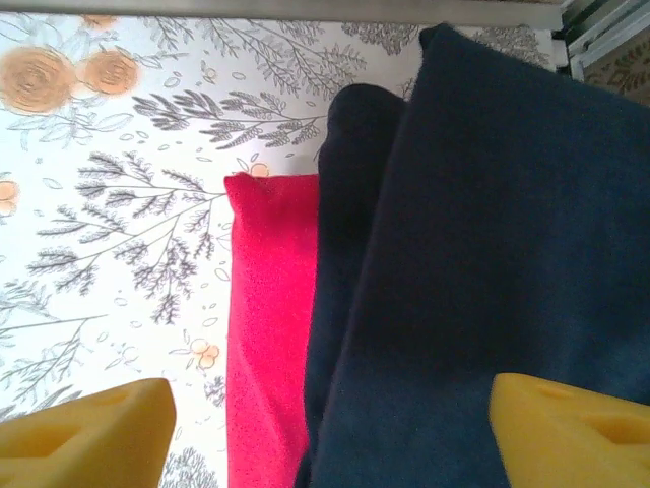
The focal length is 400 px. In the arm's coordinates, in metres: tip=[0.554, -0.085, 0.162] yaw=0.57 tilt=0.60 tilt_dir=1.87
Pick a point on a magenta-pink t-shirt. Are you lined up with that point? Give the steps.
Magenta-pink t-shirt: pixel (269, 325)
Going straight down, the gripper lands at: (301, 356)
Gap right in the image ≈ -0.013 m
Gap up in the image ≈ 0.012 m
Image right, in the arm's axes = (cos(yaw), sin(yaw)) = (cos(0.57), sin(0.57)) = (0.842, 0.540)
Image up, in the arm's axes = (-sin(yaw), cos(yaw)) = (-0.540, 0.842)
Move = gap right × image right + gap up × image up = -0.013 × (0.842, 0.540) + 0.012 × (-0.540, 0.842) = (-0.017, 0.003) m
Target = tip + move = (0.554, -0.085) + (-0.017, 0.003) = (0.537, -0.082) m
Length of the move = √((-0.017)² + 0.003²) = 0.017 m
Lined up (within 0.02 m)? 0.017 < 0.02, so yes
